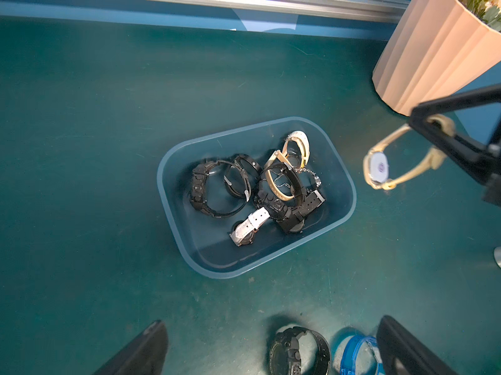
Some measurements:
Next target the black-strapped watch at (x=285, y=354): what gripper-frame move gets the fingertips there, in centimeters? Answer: 1.4 cm to the right, 16.1 cm down and 7.1 cm forward
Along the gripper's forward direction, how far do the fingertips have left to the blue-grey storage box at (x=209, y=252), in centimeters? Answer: ~15.3 cm
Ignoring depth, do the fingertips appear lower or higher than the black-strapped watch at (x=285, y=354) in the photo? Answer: higher
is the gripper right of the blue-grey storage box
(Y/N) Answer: Y
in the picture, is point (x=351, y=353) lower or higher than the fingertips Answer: lower
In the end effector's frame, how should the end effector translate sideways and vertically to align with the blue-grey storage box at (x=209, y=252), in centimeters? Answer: 8.1 cm to the left and 9.6 cm down
